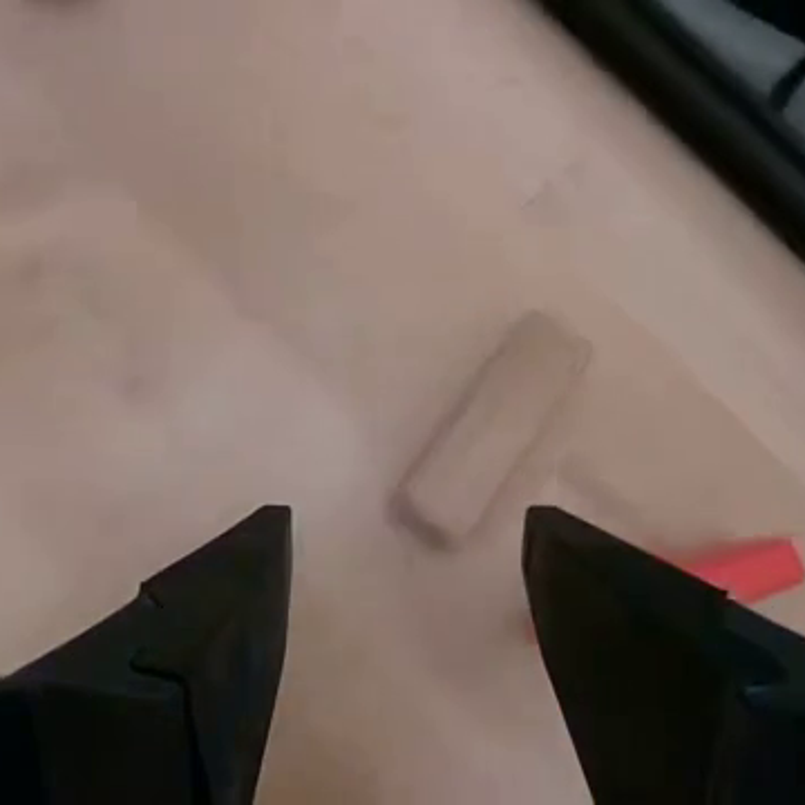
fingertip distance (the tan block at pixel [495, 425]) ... 12.1 cm
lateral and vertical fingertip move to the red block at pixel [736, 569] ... right 10.1 cm and down 6.0 cm
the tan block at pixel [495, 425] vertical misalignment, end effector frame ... down 2.9 cm
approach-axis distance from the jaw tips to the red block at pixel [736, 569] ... 8.0 cm
